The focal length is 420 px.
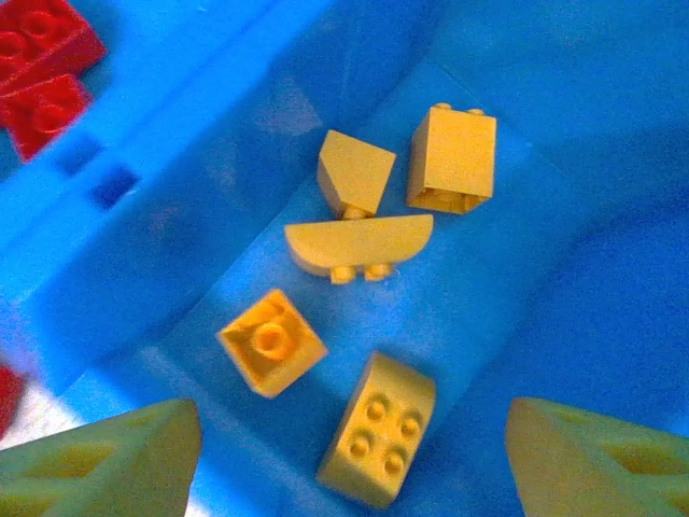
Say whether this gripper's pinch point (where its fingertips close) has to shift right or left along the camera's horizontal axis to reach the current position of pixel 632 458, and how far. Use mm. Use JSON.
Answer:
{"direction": "right", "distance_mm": 47}

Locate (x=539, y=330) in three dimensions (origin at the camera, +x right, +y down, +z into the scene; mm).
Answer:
(87, 30, 189)

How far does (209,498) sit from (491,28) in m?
0.217

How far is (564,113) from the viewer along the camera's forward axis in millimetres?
195

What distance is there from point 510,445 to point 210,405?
0.139 meters

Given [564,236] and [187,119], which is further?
[564,236]

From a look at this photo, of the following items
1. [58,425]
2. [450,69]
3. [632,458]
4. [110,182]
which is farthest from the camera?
[450,69]

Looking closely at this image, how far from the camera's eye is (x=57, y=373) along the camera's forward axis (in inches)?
4.87

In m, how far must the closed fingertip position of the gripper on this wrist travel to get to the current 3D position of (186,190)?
0.071

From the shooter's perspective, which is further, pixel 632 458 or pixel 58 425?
pixel 58 425

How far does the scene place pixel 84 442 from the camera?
7.0cm

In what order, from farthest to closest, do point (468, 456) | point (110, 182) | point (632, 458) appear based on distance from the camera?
point (468, 456), point (110, 182), point (632, 458)

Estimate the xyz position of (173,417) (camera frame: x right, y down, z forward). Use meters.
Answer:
(-0.033, 0.030, 0.081)

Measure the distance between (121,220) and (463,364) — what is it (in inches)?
6.59

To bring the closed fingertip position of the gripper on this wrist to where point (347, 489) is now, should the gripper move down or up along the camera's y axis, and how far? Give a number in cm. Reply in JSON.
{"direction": "down", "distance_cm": 6.1}

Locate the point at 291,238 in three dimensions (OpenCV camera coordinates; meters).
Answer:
(-0.022, -0.010, 0.173)

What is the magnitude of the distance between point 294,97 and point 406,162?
0.103m

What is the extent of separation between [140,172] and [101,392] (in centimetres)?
8.5

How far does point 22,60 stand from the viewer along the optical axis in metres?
0.184

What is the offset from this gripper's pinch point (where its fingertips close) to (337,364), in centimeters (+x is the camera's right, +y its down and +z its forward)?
(-0.5, 1.4, 10.8)

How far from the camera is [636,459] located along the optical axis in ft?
0.232

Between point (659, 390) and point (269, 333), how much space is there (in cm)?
13.4

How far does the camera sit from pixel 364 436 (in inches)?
7.00

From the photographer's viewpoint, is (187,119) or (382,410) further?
(382,410)

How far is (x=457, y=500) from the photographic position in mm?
151

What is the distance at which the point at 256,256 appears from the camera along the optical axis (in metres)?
0.203

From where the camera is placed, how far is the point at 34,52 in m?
0.189
